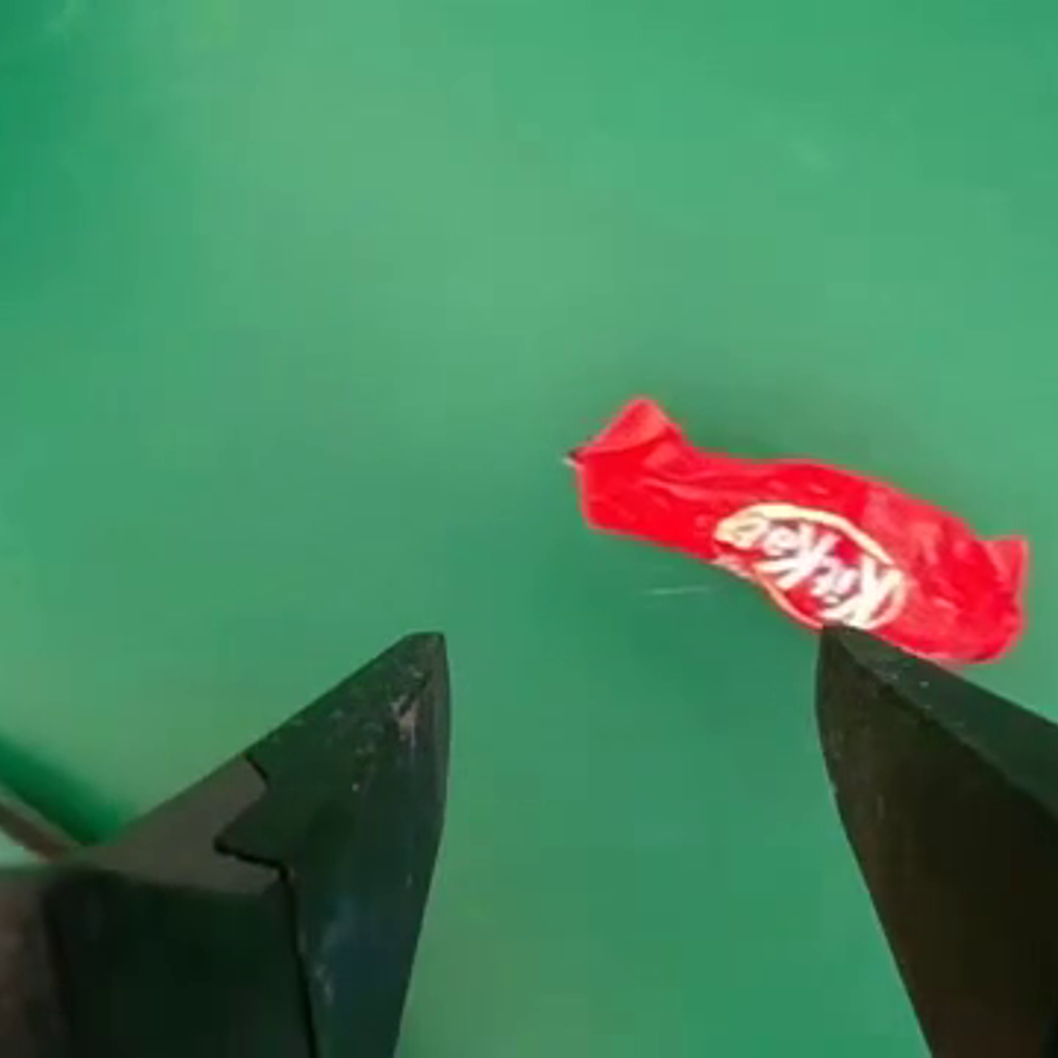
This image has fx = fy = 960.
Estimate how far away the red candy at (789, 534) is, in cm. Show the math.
Real size ≈ 8.8 cm
Edges: (571, 456), (1022, 618)
Size in pixels = √((1022 - 571)² + (618 - 456)²) = 479 px
Depth = focal length · real size / size in pixels = 960 · 8.8 / 479 = 17.6 cm
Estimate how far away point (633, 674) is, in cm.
19.9
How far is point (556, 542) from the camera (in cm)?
20.0
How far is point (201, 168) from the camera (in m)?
0.207
